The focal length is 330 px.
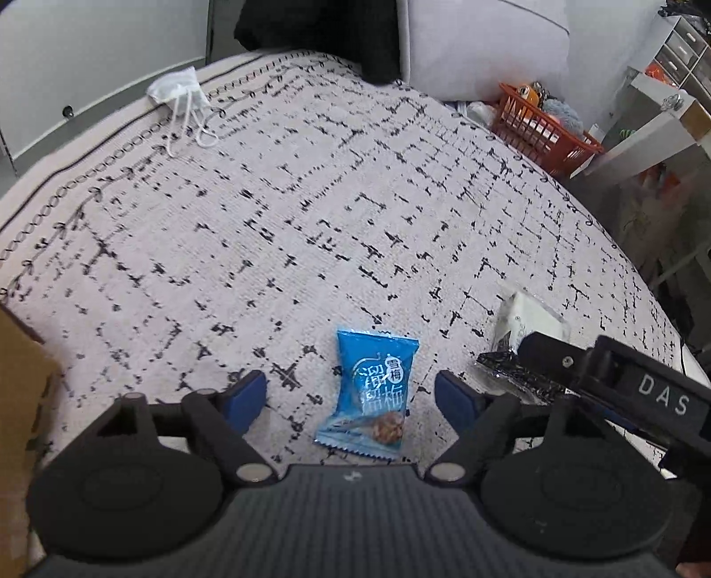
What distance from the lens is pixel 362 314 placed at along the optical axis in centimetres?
19.8

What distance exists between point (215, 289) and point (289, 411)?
3.29 inches

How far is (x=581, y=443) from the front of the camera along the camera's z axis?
0.059m

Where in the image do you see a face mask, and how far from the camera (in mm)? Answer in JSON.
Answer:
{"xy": [180, 91], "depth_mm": 225}

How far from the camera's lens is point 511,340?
0.185 m

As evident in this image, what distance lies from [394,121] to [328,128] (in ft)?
0.256

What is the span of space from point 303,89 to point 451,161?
17.3 cm

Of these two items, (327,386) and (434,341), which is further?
(434,341)

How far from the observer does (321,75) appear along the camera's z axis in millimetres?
324

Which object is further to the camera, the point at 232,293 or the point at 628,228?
the point at 628,228

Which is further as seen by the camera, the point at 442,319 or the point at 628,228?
the point at 628,228

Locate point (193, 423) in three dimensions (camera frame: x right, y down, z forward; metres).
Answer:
(-0.043, 0.034, 0.077)

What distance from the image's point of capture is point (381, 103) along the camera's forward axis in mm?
311

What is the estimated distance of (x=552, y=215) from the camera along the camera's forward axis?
0.298 m

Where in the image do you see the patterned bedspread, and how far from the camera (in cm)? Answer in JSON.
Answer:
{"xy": [311, 200], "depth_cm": 23.3}

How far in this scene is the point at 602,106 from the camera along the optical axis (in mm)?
482

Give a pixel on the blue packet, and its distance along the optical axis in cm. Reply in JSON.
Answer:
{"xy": [371, 394], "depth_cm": 15.9}

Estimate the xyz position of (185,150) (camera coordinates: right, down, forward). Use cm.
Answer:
(-13.9, -12.2, 23.4)

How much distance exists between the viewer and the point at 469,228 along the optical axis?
255mm

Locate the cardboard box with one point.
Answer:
[22, 400]

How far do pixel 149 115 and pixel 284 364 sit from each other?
28.1cm
